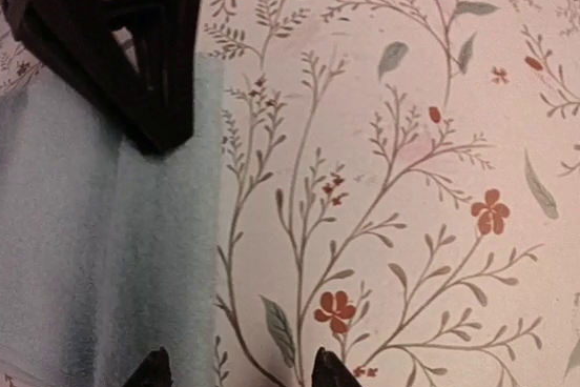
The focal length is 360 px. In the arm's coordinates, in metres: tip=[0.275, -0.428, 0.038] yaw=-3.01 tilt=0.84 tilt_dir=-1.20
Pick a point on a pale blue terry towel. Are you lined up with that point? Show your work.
Pale blue terry towel: pixel (62, 244)
Where the gripper would land if it went straight down: (265, 355)
Error right in the picture ~ -0.095 m
Error up in the picture ~ 0.045 m
Picture right, in the arm's axes = (cos(yaw), sin(yaw)) = (cos(-3.01), sin(-3.01)) = (-0.991, -0.131)
Picture up, in the arm's axes = (-sin(yaw), cos(yaw)) = (0.131, -0.991)
Move = error right * picture right + error up * picture up = -0.095 * (-0.991, -0.131) + 0.045 * (0.131, -0.991) = (0.100, -0.032) m
Goal = tip + move = (0.275, -0.428) + (0.100, -0.032) = (0.375, -0.460) m
Length of the move = sqrt(0.100**2 + (-0.032)**2) = 0.105 m
Lined up (within 0.02 m)? 0.105 >= 0.02, so no
